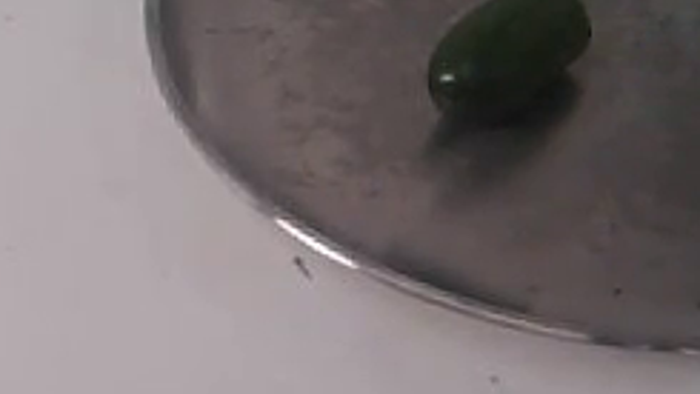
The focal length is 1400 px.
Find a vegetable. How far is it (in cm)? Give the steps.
Position in the image: (498, 58)
Opposite edges: (480, 5), (535, 95)
Span in pixels = sqrt((535 - 480)^2 + (95 - 5)^2) = 105 px
Actual span ≈ 2.4 cm
Distance = focal length * actual span / span in pixels = 1400 * 2.4 / 105 = 32.0 cm
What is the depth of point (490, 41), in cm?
32.0
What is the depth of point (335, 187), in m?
0.32
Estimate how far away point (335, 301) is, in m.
0.29
